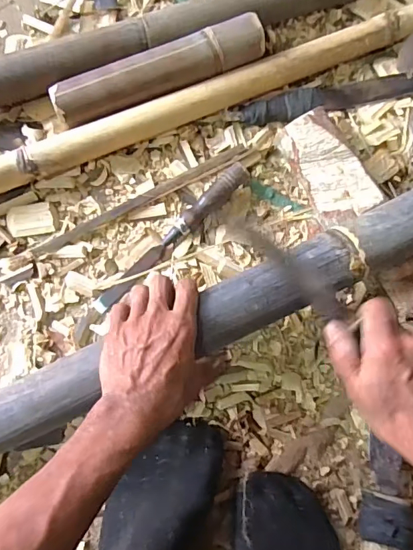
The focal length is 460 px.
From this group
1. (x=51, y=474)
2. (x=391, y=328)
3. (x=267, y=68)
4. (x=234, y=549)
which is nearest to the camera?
(x=51, y=474)

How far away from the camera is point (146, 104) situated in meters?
0.53

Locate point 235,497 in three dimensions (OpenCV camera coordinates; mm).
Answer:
(31, 238, 506)

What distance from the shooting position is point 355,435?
1.750 ft

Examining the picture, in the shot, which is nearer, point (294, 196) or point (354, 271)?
point (354, 271)

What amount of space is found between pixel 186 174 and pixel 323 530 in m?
0.43

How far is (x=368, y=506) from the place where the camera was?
500 mm

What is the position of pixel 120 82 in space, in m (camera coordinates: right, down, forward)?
(-0.099, -0.223, 0.517)

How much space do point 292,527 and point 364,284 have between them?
277 mm

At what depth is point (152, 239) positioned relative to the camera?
0.56 meters

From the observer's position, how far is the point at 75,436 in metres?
0.38

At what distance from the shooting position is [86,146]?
530 mm

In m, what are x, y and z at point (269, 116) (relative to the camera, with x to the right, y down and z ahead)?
(0.079, -0.200, 0.575)

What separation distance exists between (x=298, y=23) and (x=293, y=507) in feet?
1.96

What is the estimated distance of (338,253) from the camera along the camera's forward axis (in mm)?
463

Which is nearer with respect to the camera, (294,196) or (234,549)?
(234,549)

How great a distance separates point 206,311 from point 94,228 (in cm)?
19.5

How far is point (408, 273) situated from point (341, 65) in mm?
291

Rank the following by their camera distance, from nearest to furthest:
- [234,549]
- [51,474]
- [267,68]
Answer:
1. [51,474]
2. [234,549]
3. [267,68]

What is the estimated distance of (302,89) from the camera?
0.58 meters

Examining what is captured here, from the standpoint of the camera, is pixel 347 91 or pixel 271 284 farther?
pixel 347 91

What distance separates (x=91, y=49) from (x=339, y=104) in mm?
314

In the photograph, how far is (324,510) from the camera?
522 millimetres
